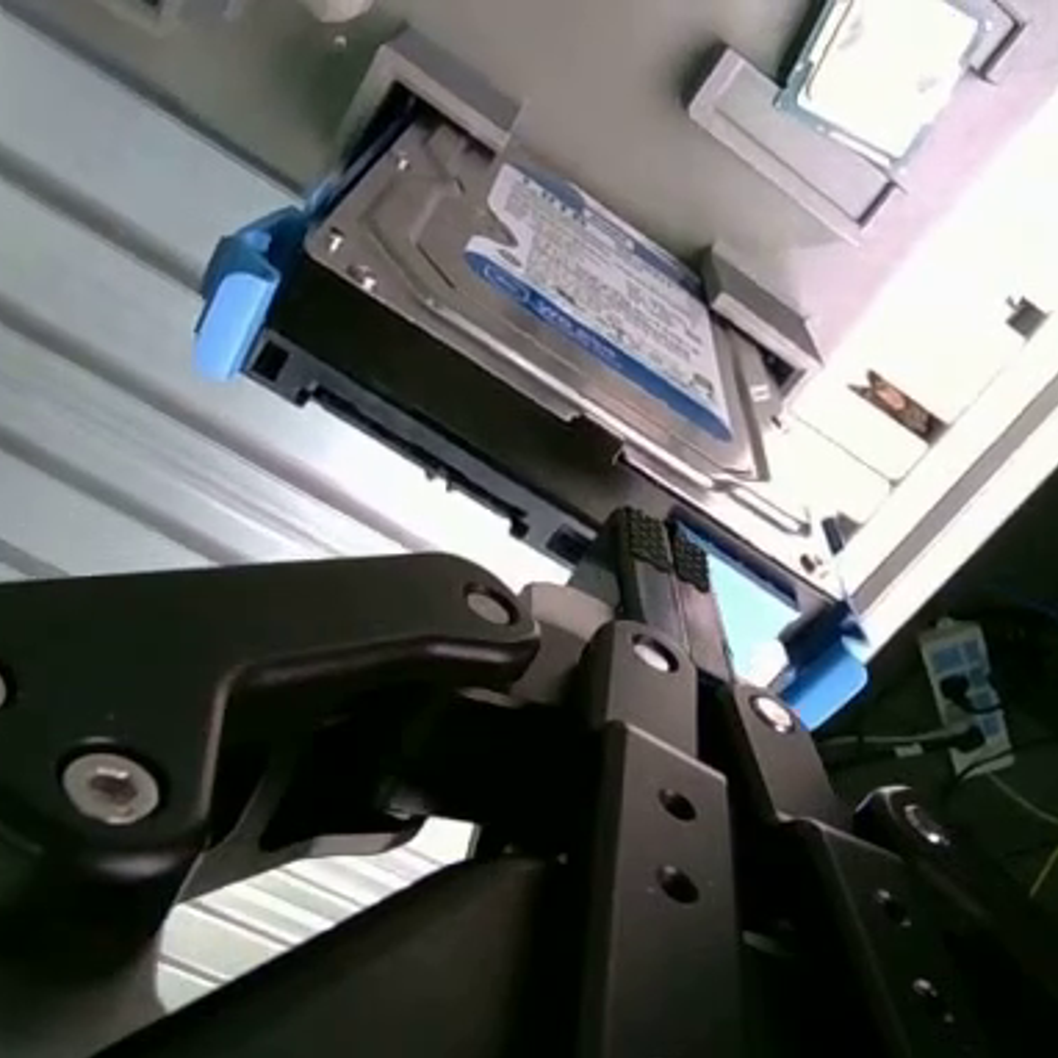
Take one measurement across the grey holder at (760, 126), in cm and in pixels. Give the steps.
Real size ≈ 5.3 cm
Opposite edges: (701, 82), (871, 205)
Apparent size = √((871 − 701)² + (205 − 82)²) = 210 px
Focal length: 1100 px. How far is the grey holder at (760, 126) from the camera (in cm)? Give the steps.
Distance = focal length × real size / apparent size = 1100 × 5.3 / 210 = 27.8 cm
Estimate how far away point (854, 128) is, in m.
0.265
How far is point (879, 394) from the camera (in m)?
0.324
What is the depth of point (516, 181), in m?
0.245
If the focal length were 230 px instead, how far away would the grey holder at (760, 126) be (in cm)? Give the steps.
Distance = focal length × real size / apparent size = 230 × 5.3 / 210 = 5.8 cm
